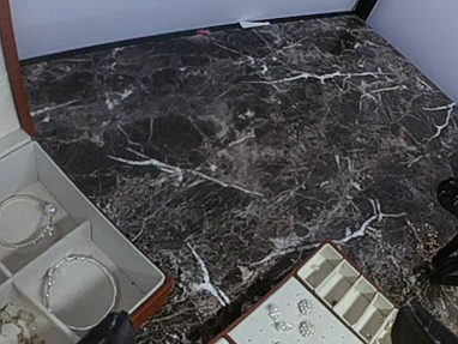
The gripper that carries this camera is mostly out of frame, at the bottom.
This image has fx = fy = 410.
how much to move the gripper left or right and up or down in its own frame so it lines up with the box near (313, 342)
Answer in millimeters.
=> 45 mm to the right, then 218 mm down.
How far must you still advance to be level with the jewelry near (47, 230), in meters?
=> 0.188 m.
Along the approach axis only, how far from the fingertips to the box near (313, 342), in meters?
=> 0.147 m.
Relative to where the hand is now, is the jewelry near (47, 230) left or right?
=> Left.
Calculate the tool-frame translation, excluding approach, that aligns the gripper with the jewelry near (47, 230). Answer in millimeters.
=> 188 mm to the left, then 135 mm down.
